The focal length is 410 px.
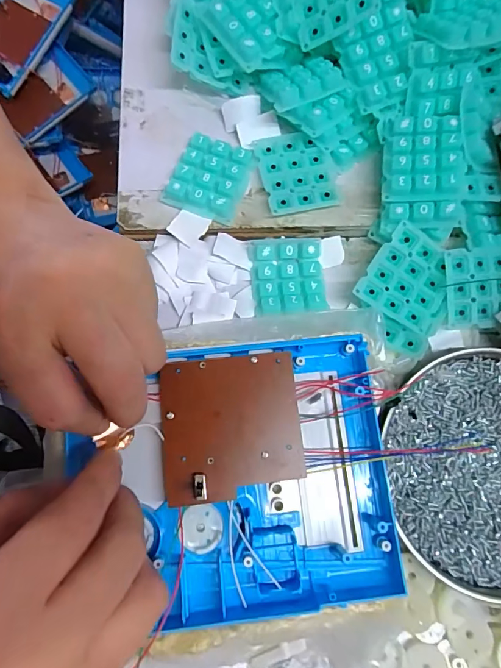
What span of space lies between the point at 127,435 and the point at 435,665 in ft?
0.69

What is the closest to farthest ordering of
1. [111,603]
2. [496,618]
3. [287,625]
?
1. [111,603]
2. [287,625]
3. [496,618]

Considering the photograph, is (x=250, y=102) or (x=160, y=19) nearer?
(x=250, y=102)

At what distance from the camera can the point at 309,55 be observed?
11.18 inches

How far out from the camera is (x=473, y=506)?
244 millimetres

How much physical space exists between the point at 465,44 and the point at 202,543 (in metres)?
0.33

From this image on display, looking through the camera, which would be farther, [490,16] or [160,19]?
[160,19]

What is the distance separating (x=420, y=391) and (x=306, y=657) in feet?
0.54

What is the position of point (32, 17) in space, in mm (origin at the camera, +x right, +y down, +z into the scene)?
(-288, -417, 544)

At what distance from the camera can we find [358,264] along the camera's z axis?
287mm

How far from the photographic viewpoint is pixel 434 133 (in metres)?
0.26

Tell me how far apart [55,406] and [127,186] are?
0.574ft

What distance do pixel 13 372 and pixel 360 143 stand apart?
26.1cm

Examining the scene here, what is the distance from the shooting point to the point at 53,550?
0.468ft

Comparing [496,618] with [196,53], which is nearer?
[496,618]

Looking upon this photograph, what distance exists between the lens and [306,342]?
227 millimetres

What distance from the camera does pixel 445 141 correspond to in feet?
0.85

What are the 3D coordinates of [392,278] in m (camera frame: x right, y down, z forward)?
(0.092, -0.036, 0.265)

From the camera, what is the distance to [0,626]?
123mm

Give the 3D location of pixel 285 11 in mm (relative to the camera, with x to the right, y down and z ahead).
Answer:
(23, -210, 268)

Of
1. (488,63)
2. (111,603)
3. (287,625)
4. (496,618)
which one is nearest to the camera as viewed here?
(111,603)

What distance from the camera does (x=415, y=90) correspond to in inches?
10.42

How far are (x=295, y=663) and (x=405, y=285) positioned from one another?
228mm
